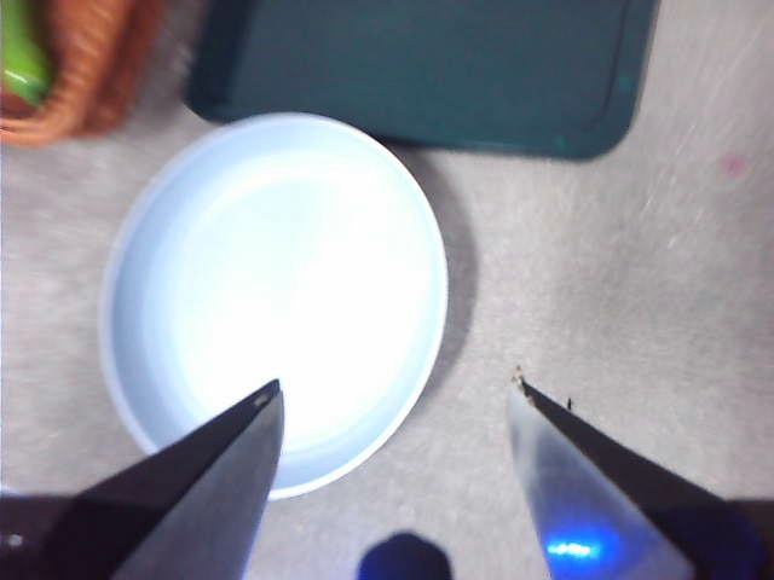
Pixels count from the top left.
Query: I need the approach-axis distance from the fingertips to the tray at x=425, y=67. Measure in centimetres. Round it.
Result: Approximately 21 cm.
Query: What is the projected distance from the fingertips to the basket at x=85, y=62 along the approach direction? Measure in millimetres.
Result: 201 mm or so.
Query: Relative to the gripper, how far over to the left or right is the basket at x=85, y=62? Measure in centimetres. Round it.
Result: Around 17 cm to the left.
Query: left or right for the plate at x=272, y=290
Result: left
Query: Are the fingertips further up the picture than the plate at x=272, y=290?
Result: No.
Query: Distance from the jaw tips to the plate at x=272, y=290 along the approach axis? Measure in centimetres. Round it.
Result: Estimated 17 cm.
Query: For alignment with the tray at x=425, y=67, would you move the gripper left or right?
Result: Hmm, right.
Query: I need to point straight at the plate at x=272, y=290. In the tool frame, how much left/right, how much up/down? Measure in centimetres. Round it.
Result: Move the gripper 7 cm to the left and 4 cm down.
